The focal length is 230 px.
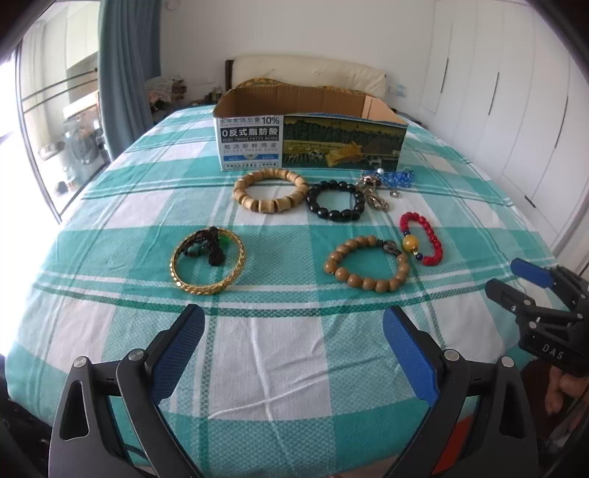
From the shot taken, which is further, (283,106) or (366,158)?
(283,106)

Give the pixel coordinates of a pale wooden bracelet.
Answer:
(271,195)

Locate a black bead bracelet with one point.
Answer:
(335, 200)

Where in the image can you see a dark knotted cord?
(214, 246)

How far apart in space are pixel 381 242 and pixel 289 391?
15.3cm

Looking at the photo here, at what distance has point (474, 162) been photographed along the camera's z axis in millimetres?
1561

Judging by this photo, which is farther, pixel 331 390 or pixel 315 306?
pixel 315 306

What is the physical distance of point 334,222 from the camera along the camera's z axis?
0.232m

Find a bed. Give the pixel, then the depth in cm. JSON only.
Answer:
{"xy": [280, 368], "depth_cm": 12.9}

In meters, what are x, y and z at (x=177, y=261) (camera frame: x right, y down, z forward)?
(-0.102, 0.016, 0.184)

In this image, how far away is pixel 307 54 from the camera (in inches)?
69.39

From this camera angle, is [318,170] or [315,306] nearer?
[315,306]

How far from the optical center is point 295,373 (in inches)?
4.98

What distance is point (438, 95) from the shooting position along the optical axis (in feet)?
5.917

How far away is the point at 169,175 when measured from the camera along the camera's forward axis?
29.0cm

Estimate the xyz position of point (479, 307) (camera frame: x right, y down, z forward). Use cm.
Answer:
(18.1, 6.2, 15.9)

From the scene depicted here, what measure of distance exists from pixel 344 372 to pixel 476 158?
2396 mm

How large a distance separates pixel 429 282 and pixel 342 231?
0.099 m

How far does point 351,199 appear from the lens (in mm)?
264

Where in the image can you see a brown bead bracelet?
(366, 263)

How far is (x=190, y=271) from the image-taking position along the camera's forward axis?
177mm

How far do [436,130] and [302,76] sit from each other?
1.628 meters

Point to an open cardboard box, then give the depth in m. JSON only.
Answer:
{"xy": [309, 143], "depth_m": 0.283}
